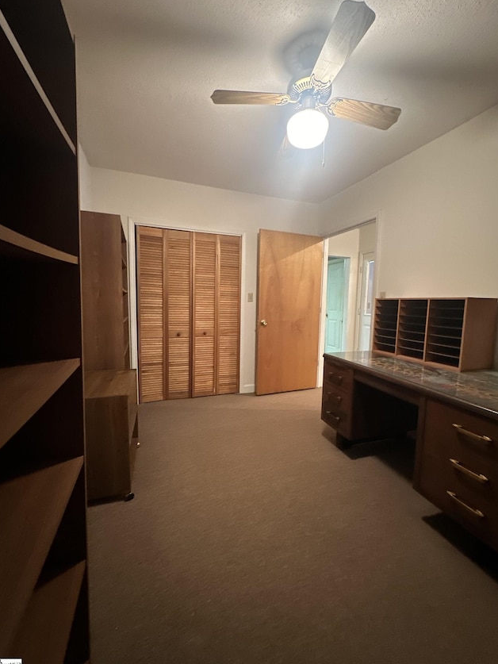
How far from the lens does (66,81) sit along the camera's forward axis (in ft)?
2.37

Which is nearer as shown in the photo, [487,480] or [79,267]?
[79,267]

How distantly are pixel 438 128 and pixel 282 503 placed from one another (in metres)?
2.74

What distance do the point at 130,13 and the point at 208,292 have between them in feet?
7.07

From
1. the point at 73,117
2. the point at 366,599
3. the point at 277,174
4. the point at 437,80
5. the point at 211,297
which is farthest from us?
the point at 211,297

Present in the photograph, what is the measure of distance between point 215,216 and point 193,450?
2.43m

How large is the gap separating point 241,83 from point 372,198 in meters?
1.67

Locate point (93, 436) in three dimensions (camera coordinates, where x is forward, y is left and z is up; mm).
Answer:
(1478, 865, -580)

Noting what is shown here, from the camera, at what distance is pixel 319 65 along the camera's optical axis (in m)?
1.18

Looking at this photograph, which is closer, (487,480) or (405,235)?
(487,480)

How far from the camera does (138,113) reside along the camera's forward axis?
5.89 feet

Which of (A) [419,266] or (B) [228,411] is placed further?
(B) [228,411]

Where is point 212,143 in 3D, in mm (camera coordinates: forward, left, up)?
(2126, 298, 1512)

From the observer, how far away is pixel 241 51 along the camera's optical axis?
1343 millimetres

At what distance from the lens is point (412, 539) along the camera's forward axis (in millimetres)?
1373

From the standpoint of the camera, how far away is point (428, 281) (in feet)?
7.02

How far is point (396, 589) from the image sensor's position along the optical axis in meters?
1.13

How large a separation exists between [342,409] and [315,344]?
1510 mm

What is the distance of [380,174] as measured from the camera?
2.51m

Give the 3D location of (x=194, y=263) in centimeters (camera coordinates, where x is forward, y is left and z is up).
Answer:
(298, 61, 77)

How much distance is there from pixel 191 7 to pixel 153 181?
180 centimetres

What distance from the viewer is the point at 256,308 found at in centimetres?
327

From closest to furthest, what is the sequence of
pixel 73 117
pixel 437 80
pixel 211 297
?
pixel 73 117, pixel 437 80, pixel 211 297
